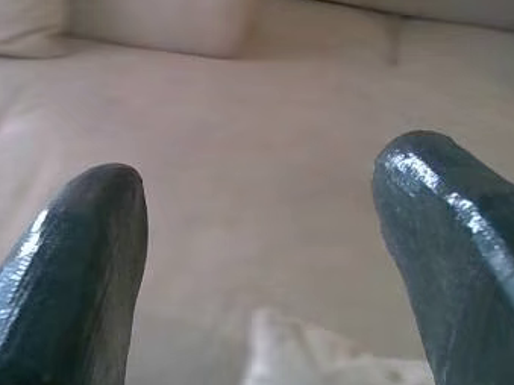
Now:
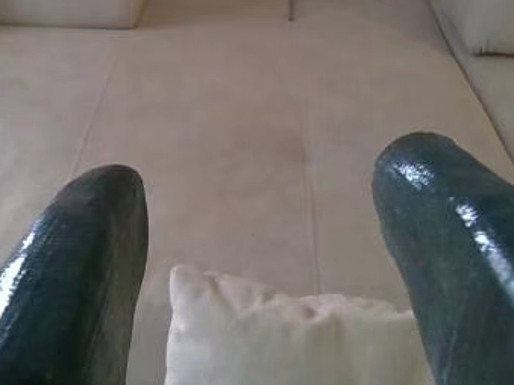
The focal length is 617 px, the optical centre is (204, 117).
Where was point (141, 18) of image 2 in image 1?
[242, 49]
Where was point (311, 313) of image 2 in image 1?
[397, 378]
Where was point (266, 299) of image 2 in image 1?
[351, 356]
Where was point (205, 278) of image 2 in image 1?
[290, 324]
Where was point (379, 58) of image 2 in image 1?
[484, 115]
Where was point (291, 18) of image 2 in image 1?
[393, 63]
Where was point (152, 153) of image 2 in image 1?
[242, 187]
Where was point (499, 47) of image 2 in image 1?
out of view
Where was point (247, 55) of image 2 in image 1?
[346, 98]
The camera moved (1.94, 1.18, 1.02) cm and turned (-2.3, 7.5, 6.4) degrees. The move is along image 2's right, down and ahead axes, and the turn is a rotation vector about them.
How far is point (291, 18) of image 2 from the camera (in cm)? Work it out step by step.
In image 1: (393, 63)
Lens distortion: small
Corrected for the turn = (393, 63) rotated by (2.3, -7.5, -6.4) degrees = (300, 24)
Shift in x = 300 − 291 = 9 px, too small to triangulate
Estimated depth ≈ 110.6 cm
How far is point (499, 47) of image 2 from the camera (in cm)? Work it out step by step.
In image 1: out of view, so can't triangulate
Estimated depth ≈ 101.0 cm
